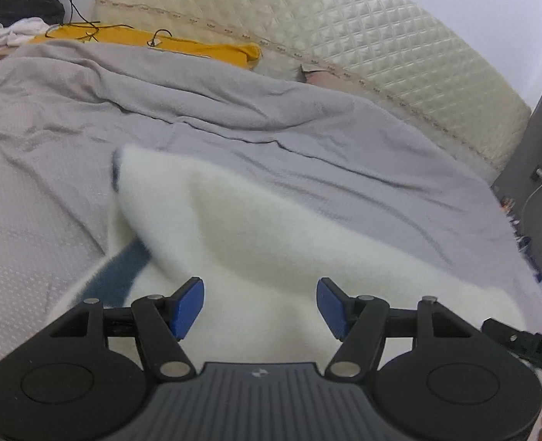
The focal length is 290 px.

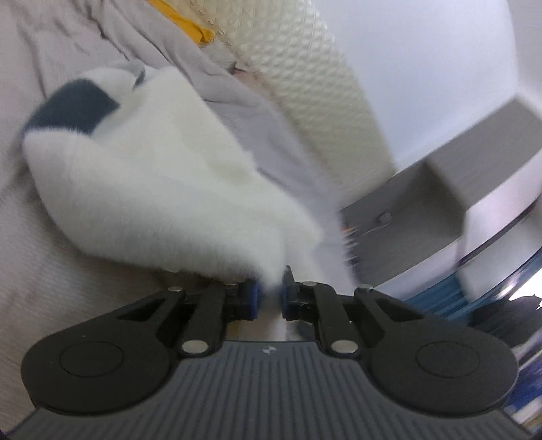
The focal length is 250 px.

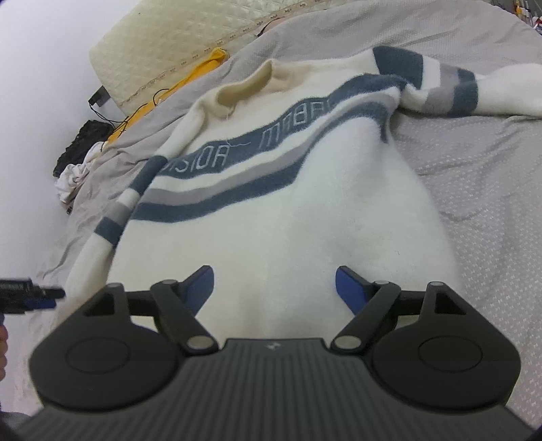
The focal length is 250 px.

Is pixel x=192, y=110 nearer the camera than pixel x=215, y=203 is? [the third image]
no
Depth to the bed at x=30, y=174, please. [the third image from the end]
24.1 centimeters
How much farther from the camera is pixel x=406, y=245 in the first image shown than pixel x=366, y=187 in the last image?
27.5 centimeters
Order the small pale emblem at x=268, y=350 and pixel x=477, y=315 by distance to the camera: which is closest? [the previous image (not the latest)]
the small pale emblem at x=268, y=350
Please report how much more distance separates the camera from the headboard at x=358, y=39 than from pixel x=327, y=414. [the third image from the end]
72.7 centimeters
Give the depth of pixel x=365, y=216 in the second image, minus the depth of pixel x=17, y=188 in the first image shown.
148.8 centimeters
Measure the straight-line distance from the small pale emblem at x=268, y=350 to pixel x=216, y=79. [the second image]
69.7 centimeters
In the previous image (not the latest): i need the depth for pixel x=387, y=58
101.6 centimeters
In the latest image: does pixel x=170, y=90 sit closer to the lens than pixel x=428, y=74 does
no
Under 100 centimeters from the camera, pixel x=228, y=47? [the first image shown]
yes
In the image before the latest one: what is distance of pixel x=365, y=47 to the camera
96.7 centimeters
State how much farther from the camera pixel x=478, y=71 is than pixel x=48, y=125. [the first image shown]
47.8 centimeters
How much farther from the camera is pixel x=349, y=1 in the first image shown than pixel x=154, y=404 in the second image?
66.2 centimeters
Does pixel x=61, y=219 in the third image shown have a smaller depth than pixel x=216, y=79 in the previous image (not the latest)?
no
